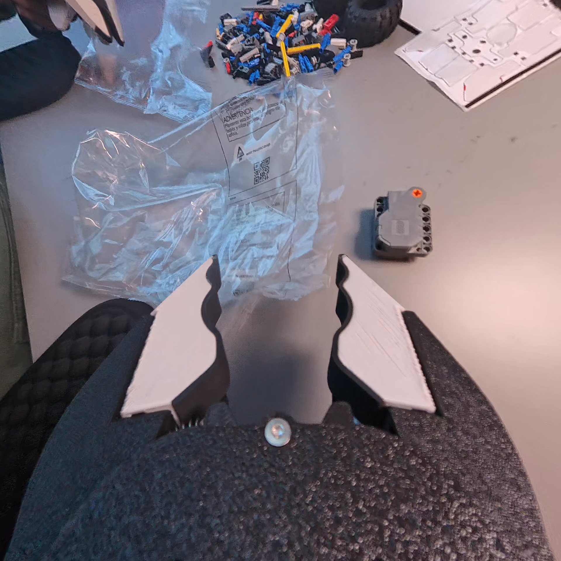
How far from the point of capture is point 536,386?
0.15 metres

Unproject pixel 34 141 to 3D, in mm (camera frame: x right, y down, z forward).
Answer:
(-328, -185, 313)

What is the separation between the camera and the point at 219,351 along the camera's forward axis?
0.07 metres

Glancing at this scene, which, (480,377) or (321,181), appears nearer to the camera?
(480,377)

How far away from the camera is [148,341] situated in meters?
0.08

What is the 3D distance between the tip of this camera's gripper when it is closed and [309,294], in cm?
5.1

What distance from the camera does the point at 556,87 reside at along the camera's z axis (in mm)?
203

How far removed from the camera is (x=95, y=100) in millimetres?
315

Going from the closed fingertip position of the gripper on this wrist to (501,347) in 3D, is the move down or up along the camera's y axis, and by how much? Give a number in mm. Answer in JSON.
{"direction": "down", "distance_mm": 59}

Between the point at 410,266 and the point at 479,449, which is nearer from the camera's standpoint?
the point at 479,449

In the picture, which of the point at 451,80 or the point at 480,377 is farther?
the point at 451,80

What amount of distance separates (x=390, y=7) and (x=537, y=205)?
0.23 meters

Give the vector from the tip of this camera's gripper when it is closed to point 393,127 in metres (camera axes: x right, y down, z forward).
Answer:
(0.106, -0.130, 0.069)

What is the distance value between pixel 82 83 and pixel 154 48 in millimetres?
113

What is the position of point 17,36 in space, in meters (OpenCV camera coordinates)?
(-0.453, -0.420, 0.405)

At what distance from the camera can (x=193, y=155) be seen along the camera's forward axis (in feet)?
0.84

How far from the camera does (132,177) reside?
0.26 metres

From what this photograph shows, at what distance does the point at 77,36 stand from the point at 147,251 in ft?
1.40

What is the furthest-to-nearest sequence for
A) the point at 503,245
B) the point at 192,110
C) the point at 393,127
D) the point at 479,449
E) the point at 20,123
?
the point at 20,123, the point at 192,110, the point at 393,127, the point at 503,245, the point at 479,449

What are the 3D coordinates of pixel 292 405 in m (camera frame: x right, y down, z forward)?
(0.009, 0.090, 0.169)

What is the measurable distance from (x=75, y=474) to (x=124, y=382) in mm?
21

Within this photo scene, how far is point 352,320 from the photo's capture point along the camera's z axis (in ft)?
0.28

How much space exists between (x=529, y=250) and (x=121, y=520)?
0.25 m

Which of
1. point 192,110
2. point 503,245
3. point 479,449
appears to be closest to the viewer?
point 479,449

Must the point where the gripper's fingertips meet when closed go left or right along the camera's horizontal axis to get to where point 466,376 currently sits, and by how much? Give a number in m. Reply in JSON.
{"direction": "right", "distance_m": 0.053}

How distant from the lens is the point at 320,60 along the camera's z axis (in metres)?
0.26

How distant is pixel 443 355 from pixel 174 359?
8.4 cm
